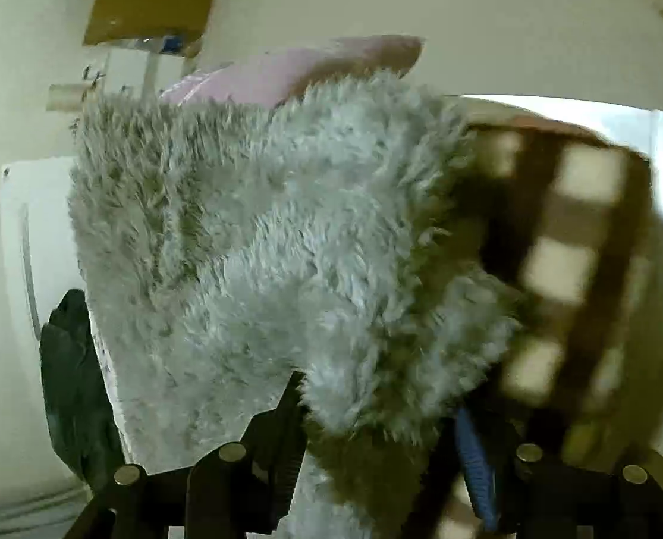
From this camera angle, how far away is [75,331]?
129.1 centimetres

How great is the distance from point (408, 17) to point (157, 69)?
129.1 centimetres

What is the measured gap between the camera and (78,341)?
4.150ft

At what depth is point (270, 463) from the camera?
74 millimetres

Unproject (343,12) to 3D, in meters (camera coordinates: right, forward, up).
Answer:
(0.008, 0.683, 0.592)

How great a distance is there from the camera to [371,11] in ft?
2.04

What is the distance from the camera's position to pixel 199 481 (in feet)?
0.21

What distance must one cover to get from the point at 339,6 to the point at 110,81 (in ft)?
3.60

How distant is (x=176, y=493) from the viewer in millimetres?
67

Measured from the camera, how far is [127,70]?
122.6cm

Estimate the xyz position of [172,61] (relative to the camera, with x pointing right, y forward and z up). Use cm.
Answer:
(-76.6, 136.6, 95.4)

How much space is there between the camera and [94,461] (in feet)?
3.43

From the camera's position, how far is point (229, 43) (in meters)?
1.13

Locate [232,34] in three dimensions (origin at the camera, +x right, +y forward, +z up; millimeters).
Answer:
(-397, 1120, 875)
